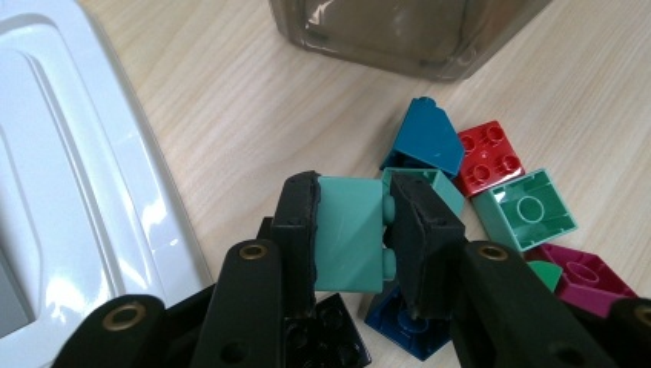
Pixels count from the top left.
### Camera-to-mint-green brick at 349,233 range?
9.1 centimeters.

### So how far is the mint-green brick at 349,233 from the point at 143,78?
16.7 centimeters.

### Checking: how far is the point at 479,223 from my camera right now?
17.5 centimeters.

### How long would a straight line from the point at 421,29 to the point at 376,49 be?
3.0 centimeters.

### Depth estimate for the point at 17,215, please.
15.9 centimeters.

